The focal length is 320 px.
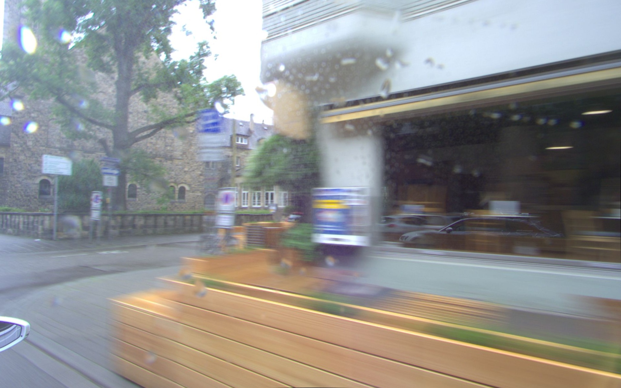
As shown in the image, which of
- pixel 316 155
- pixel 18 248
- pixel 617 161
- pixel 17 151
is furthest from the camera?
pixel 17 151

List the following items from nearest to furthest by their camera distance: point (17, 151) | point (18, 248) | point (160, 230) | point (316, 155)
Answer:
point (316, 155), point (18, 248), point (160, 230), point (17, 151)

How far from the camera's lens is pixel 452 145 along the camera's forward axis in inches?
435

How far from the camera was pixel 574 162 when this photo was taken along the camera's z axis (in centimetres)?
943

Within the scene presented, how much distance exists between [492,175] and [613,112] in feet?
10.7

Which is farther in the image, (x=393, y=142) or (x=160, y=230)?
(x=160, y=230)

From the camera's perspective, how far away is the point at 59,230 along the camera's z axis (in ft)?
45.9

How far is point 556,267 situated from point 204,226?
19165 millimetres

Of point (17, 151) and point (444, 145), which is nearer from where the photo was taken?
point (444, 145)

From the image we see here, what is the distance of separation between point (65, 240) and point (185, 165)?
72.7 feet

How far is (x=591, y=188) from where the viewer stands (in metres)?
9.21

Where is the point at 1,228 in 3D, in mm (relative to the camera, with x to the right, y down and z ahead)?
(-16767, 1474, 17212)

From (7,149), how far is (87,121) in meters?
17.6

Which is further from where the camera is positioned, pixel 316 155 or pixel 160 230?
pixel 160 230

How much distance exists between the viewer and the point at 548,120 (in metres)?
8.75

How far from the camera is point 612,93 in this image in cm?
450

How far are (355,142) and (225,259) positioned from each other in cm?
591

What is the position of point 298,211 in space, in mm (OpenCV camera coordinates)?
(-320, 282, 8075)

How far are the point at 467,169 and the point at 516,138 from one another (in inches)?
98.5

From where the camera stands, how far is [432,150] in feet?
37.9

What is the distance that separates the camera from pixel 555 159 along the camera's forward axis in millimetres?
9670

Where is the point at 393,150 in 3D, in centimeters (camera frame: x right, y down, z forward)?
(318, -183, 1219)

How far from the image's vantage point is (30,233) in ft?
48.8
